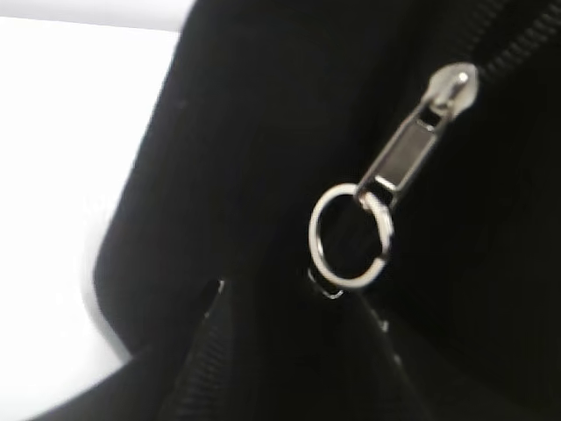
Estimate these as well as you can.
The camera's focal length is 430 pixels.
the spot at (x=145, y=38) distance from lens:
31.8 cm
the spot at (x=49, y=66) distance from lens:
24.8 cm
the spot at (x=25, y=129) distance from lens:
20.5 cm
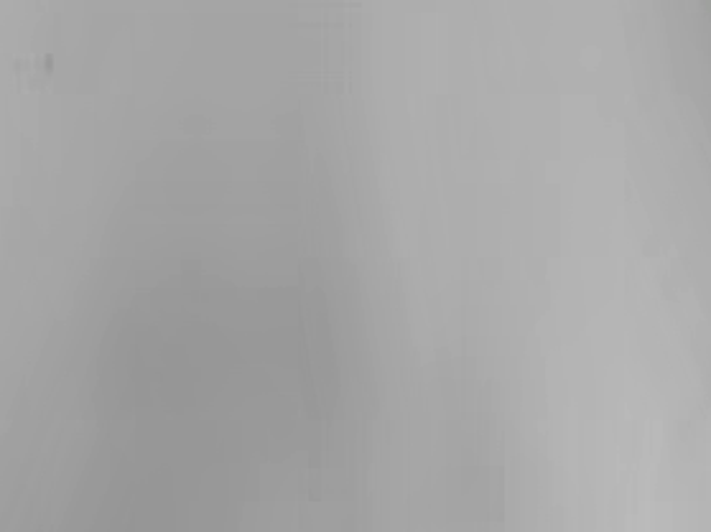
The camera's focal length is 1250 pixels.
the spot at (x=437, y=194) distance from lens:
31.8 cm
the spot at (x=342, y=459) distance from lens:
31.1 cm
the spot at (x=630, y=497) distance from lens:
30.6 cm
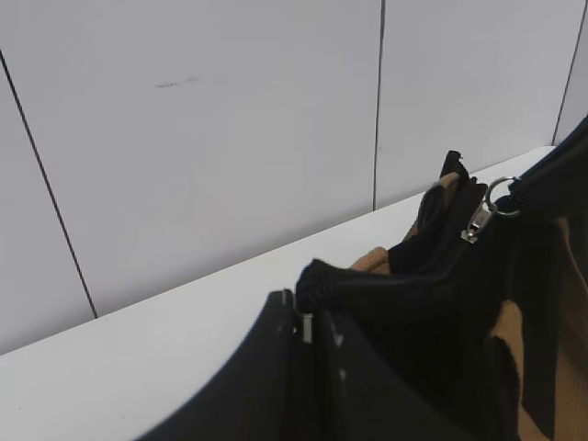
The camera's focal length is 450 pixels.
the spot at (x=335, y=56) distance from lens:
50.7 cm
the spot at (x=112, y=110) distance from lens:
41.6 cm
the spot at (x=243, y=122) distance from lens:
48.6 cm
